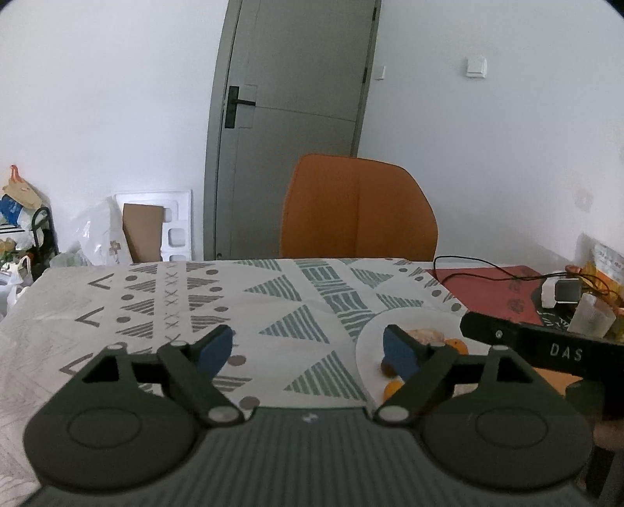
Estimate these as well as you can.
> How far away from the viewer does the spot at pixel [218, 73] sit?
Around 123.6 centimetres.
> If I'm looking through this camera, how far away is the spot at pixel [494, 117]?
Around 78.2 centimetres.
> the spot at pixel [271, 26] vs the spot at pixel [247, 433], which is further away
The spot at pixel [271, 26].
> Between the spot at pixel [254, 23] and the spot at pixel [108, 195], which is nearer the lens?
The spot at pixel [254, 23].
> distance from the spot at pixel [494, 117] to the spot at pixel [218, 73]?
Around 130.7 centimetres.
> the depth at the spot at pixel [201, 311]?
Around 33.9 centimetres.
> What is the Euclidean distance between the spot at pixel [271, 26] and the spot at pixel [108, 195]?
Around 130.7 centimetres.
